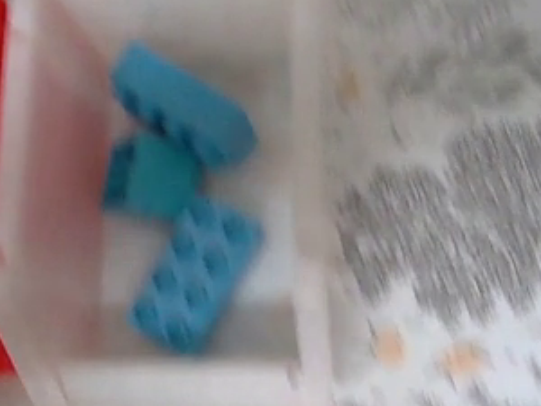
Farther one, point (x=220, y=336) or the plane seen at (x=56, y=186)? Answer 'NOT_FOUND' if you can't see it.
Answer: NOT_FOUND
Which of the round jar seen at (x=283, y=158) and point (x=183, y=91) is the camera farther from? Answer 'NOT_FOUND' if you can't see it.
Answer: NOT_FOUND
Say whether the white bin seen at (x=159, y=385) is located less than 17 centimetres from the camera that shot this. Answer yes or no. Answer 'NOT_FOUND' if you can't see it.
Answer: no
